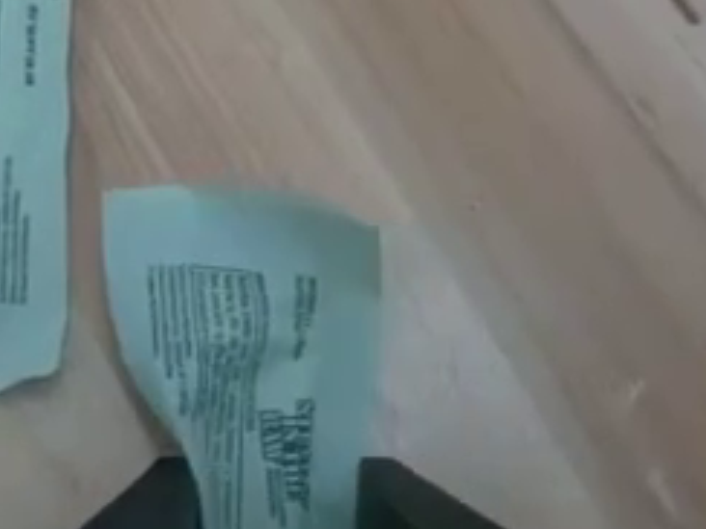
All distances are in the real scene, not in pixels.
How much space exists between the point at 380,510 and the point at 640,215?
60mm

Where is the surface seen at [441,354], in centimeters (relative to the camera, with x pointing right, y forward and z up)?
(1.1, 12.2, -1.1)

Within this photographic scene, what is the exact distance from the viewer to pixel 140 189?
0.122 m

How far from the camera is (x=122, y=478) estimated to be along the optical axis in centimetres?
11.0

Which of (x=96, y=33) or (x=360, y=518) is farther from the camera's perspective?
(x=96, y=33)

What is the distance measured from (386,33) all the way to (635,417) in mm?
61

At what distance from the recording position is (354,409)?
0.117m

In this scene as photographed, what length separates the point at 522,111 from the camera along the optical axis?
0.135 m

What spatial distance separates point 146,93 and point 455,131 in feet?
0.137

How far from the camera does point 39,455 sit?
0.357ft

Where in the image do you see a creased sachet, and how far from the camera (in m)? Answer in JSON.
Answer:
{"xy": [253, 411], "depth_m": 0.114}

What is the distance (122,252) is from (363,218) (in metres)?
0.032

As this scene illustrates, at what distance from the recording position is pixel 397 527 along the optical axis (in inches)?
3.49

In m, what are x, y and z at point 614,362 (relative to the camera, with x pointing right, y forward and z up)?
(0.032, 0.126, -0.013)

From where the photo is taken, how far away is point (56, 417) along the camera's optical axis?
11.1cm

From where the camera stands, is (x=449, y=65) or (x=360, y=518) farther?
(x=449, y=65)

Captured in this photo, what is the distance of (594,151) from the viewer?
135 millimetres
